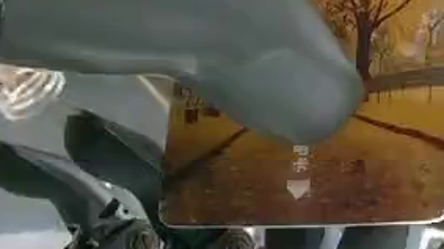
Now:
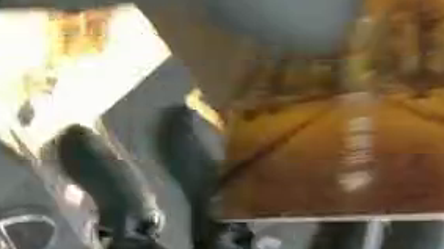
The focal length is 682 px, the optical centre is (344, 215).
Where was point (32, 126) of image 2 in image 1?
out of view
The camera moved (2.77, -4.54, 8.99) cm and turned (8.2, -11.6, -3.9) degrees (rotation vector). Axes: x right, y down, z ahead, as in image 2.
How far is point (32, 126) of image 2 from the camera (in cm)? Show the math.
Match in image 1: out of view, so can't triangulate
Estimated depth ≈ 52.6 cm
